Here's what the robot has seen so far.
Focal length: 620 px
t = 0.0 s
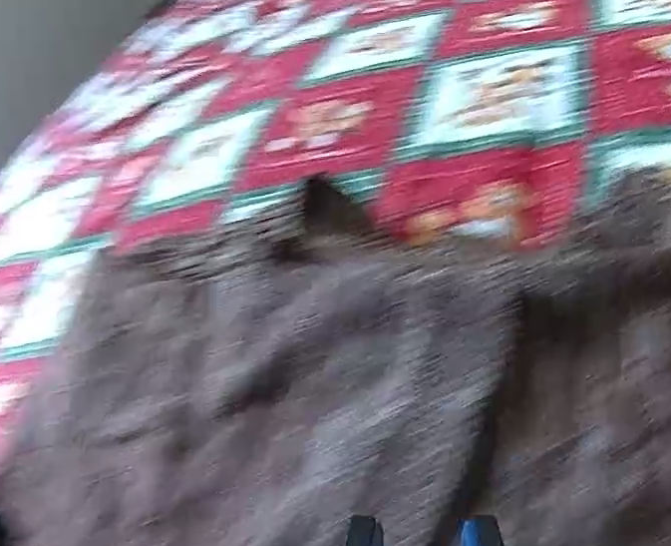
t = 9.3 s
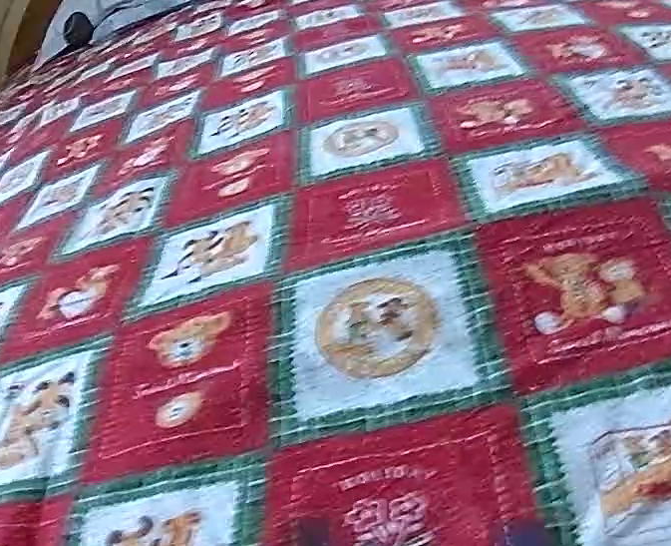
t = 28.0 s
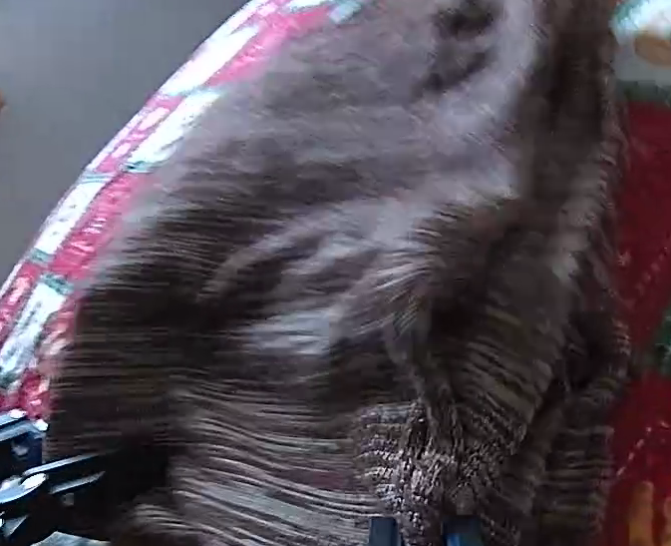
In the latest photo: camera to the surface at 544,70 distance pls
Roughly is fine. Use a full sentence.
The depth of the surface at 544,70 is 165 mm.

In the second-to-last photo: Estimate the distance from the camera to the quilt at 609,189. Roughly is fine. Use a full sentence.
The camera is separated from the quilt at 609,189 by 296 mm.

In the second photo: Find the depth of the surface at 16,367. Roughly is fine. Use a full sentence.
The camera sees the surface at 16,367 at a depth of 319 mm.

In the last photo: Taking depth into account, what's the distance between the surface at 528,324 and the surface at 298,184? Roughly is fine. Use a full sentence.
The estimated distance from the surface at 298,184 to the surface at 528,324 is 96 mm.

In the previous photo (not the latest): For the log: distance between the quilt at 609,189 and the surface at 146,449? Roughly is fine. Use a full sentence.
distance from the quilt at 609,189 to the surface at 146,449 is roughly 258 mm

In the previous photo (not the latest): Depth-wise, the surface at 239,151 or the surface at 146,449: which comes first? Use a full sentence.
Of the surface at 239,151 and the surface at 146,449, the lower depth value goes to the surface at 146,449.

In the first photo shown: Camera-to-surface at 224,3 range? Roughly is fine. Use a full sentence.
The picture puts the surface at 224,3 at a depth of 813 mm.

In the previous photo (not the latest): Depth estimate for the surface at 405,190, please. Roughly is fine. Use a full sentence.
From the lens, the surface at 405,190 is about 343 mm away.

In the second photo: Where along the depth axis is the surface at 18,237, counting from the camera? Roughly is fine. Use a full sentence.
The surface at 18,237 is at a depth of 479 mm.

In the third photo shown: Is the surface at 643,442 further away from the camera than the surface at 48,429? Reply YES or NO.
NO

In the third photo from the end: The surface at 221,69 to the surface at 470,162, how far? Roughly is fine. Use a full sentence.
As the crow flies, the surface at 221,69 to the surface at 470,162 is 344 mm.

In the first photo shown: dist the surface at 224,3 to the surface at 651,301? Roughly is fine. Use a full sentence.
The vector from the surface at 224,3 to the surface at 651,301 has a length of 806 mm.

